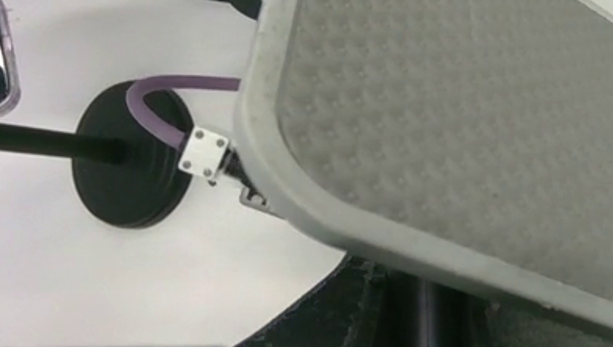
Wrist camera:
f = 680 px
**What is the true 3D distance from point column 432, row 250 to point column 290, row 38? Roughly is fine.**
~1 inch

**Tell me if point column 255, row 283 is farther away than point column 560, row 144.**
yes

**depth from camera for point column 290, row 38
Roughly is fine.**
~3 inches

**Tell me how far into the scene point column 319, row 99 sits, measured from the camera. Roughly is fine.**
~3 inches

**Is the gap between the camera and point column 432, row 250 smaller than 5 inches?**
yes

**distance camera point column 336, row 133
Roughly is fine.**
~3 inches

